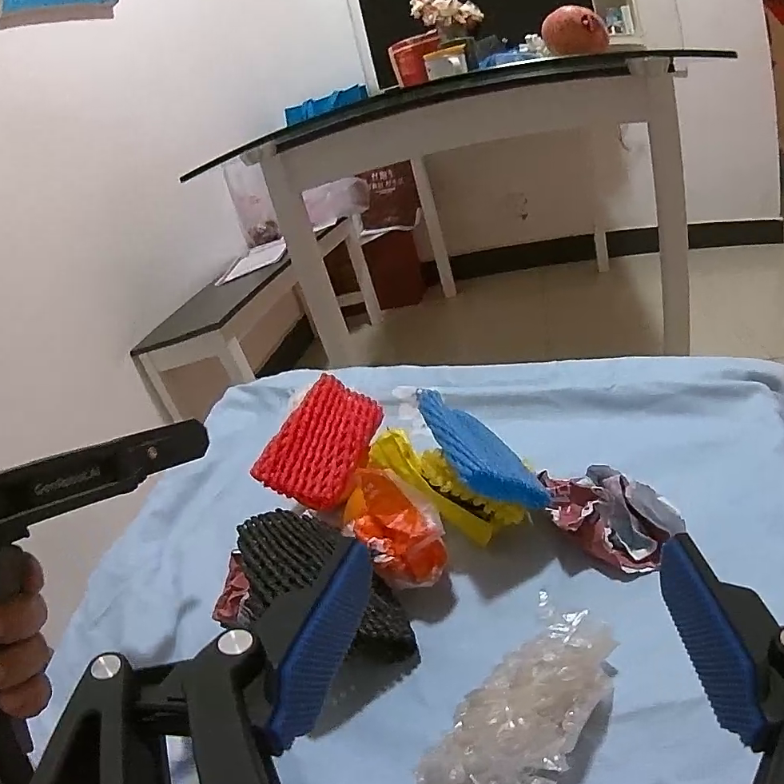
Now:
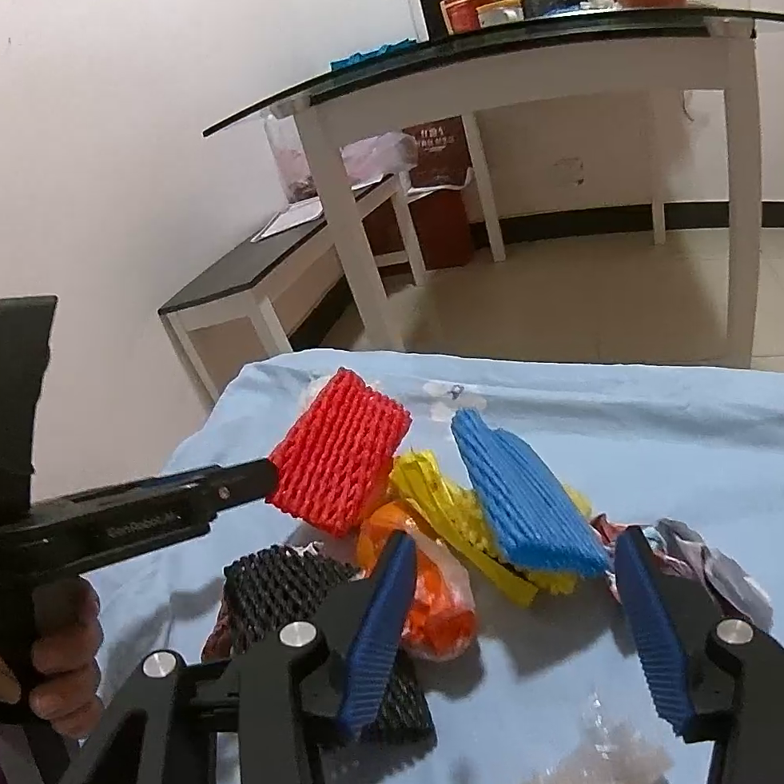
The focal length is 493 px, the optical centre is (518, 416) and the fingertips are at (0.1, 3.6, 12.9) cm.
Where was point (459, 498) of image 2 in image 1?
[427, 458]
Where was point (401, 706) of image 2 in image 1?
[389, 623]
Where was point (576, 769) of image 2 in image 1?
[534, 643]
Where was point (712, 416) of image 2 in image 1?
[634, 393]
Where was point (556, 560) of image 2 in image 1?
[506, 493]
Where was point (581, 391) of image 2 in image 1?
[524, 384]
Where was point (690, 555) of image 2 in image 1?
[611, 485]
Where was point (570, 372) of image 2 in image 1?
[514, 370]
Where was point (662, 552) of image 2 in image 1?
[590, 485]
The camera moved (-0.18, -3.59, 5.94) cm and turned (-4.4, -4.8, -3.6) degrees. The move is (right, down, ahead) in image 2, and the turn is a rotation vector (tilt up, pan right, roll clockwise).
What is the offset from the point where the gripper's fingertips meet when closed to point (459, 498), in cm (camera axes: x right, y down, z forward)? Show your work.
Match in image 1: (427, 458)
Lens distortion: small
With the camera's turn undone = (427, 458) rotated by (4.4, 4.8, 3.6) degrees = (468, 415)
Disparity in y = 415 - 498 = -83 px
Pixels from centre = 415 - 416 = -1 px
Depth = (focal length * move down - pixels from centre * move ahead) / disparity = (493 * (-3.59) - (-1) * 5.94) / (-83) = (-1769.87 - (-5.94)) / (-83) = -1763.93 / (-83) = 21.3 cm
Right of the camera = (x - centre x) * depth / focal length = (459 - 518) * 21.3 / 493 = -2.5 cm
Down from the camera = (y - centre y) * depth / focal length = (498 - 416) * 21.3 / 493 = 3.5 cm
From the fingertips = (right, down, depth) - fingertips = (-2.5, 3.5, 21.3) - (0.1, 3.6, 12.9) = (-2.6, -0.1, 8.4) cm
If I closed now, would that point be between the fingertips? no
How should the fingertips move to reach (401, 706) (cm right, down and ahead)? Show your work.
Match in image 1: (389, 623)
Lens distortion: too large to triangulate
Depth by eye ≈ 16.4 cm
Right of the camera ≈ -4.6 cm
Down from the camera ≈ 11.3 cm
From the fingertips = (right, down, depth) - fingertips = (-4.6, 11.3, 16.4) - (0.1, 3.6, 12.9) = (-4.7, 7.7, 3.5) cm
If I closed now, would that point be between the fingertips? no
